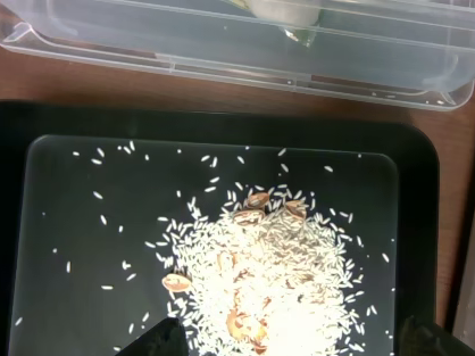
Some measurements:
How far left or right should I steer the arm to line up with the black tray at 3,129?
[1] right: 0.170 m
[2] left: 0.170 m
[2] left: 0.170 m
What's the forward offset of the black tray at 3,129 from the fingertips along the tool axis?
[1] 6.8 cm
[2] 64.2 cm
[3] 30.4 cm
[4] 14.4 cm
[4] 14.4 cm
